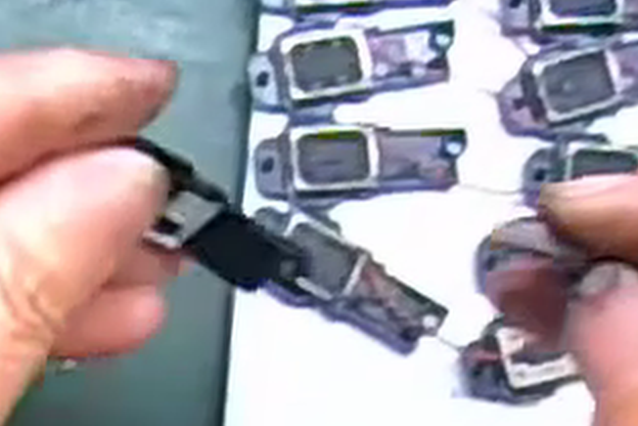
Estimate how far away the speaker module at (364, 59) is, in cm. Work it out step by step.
Opposite edges: (248, 77), (453, 41)
Real size ≈ 4.0 cm
Apparent size = √((453 − 248)² + (77 − 41)²) = 208 px
Focal length ≈ 1620 px
Distance from the camera = focal length × real size / apparent size = 1620 × 4.0 / 208 = 31.2 cm
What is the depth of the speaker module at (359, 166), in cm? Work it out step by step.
Opposite edges: (252, 155), (466, 149)
Real size ≈ 4.0 cm
Apparent size = √((466 − 252)² + (155 − 149)²) = 214 px
Distance from the camera = focal length × real size / apparent size = 1620 × 4.0 / 214 = 30.3 cm
